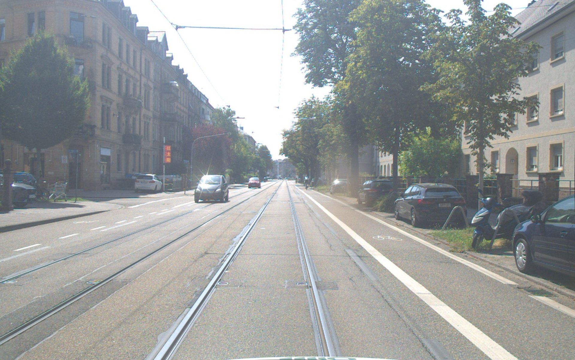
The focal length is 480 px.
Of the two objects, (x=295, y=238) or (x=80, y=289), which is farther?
(x=295, y=238)

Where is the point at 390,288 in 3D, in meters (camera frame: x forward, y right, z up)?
(7.00, 1.42, -1.54)

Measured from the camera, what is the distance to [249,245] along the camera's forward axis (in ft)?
36.0

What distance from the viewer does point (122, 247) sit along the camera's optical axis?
409 inches

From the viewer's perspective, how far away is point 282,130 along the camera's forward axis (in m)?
78.2

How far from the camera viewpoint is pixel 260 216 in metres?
19.2

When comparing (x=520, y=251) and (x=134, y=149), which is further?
(x=134, y=149)

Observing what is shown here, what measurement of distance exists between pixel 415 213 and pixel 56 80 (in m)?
20.6

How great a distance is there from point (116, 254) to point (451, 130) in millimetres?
16908

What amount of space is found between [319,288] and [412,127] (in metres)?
19.1

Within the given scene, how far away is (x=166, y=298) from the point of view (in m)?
6.18

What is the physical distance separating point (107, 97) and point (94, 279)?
40.0m

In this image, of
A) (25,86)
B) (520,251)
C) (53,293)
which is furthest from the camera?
(25,86)

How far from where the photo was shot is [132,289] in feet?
21.9

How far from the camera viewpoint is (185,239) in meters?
11.8

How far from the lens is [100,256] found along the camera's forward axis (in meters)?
9.26

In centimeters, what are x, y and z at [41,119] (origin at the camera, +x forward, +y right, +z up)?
(2620, -1360, 298)

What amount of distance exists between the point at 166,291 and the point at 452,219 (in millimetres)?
12210

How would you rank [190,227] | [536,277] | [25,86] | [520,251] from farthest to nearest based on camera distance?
[25,86]
[190,227]
[520,251]
[536,277]

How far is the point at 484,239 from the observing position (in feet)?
38.1

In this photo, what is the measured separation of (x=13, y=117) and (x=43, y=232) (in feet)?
49.6

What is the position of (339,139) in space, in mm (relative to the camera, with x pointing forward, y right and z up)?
(40673, 3960, 3036)

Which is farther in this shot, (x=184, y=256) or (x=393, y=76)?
(x=393, y=76)
